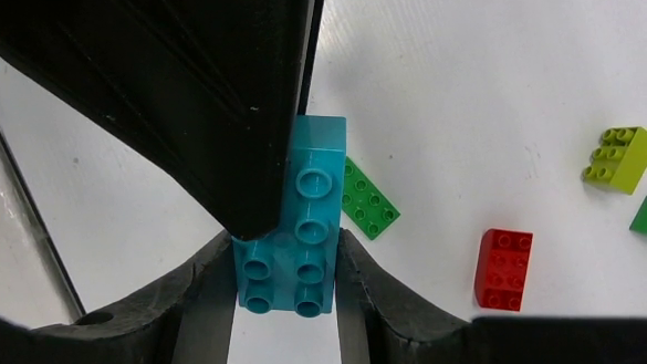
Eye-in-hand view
Laterally, the yellow-green lego @ (616, 157) lies away from the gripper tips by 9 inches right.
The Euclidean distance from the gripper fingertips to the blue lego @ (304, 220) is 1 inch.
The along-axis distance from the fingertips to the yellow-green lego @ (616, 157) works out to 6 inches.
